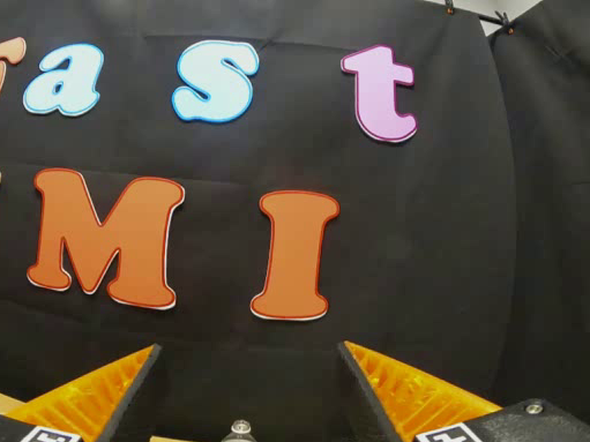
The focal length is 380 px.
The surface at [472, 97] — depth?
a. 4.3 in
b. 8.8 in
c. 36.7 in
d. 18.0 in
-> c
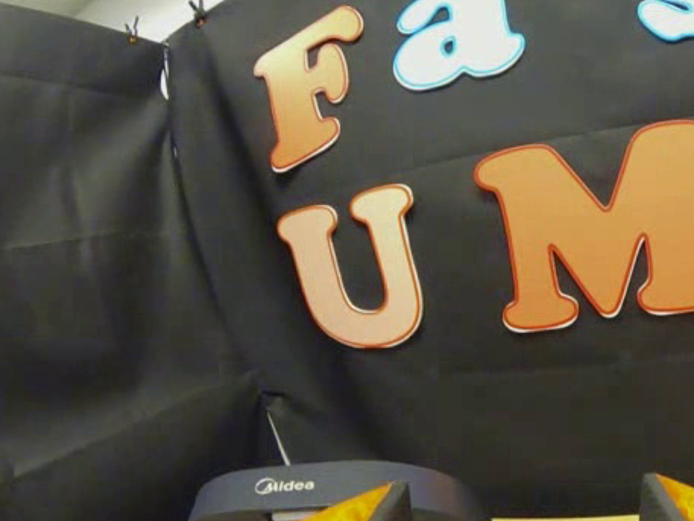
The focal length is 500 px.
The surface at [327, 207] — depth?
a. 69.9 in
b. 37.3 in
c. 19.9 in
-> b
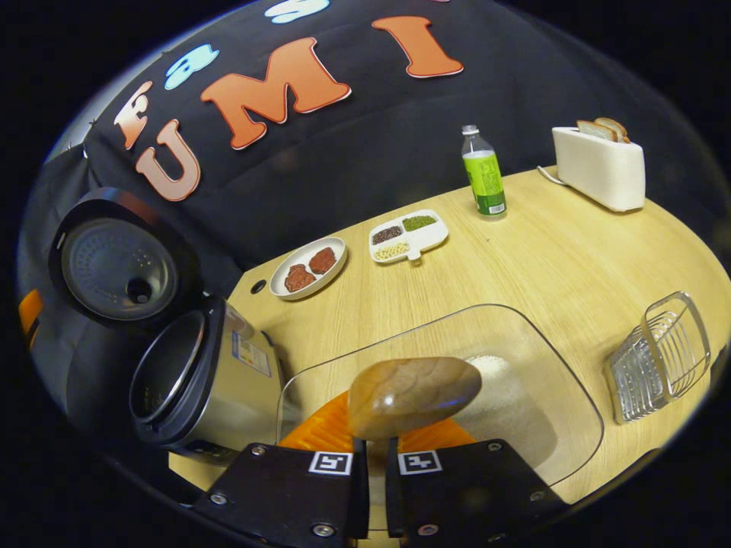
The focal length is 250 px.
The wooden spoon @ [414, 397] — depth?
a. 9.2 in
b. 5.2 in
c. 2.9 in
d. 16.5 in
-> c
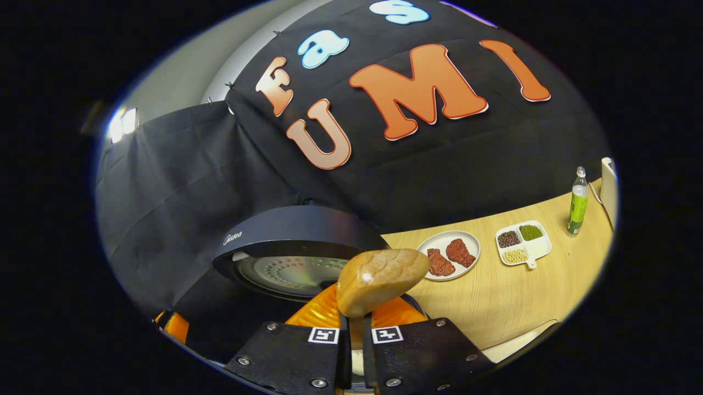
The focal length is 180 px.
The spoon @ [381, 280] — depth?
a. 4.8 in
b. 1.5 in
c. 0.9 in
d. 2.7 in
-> d
